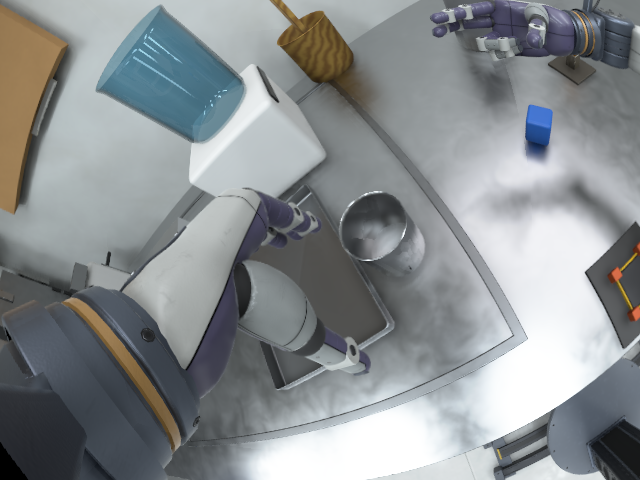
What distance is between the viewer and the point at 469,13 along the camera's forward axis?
0.20 m

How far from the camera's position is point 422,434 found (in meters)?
0.32

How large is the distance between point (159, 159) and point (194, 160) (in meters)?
0.62

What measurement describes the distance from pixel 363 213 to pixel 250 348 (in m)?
0.40

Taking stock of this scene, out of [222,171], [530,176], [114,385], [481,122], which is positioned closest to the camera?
[114,385]

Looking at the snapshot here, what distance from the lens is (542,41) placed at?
131 millimetres

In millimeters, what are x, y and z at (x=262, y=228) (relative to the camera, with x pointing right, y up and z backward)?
(-27, 5, -125)

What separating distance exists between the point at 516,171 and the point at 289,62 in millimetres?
875

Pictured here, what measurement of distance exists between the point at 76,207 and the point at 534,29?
5.400 ft

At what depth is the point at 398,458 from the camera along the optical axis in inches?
12.73

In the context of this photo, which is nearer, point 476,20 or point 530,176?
point 476,20

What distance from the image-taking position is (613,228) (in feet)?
0.79

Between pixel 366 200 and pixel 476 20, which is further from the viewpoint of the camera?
pixel 366 200

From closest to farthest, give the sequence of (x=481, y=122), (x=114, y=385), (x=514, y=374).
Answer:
1. (x=114, y=385)
2. (x=514, y=374)
3. (x=481, y=122)

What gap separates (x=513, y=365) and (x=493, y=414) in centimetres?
7.8

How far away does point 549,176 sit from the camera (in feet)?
1.08

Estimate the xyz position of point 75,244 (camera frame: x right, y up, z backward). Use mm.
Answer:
(-1426, -26, -1124)

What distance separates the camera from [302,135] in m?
0.55

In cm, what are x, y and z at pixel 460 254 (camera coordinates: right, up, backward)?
(22.4, -2.3, -39.1)

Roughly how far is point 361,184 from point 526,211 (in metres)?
0.33

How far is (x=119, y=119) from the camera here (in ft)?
2.56

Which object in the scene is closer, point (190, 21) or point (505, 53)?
point (505, 53)

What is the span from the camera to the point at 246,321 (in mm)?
96
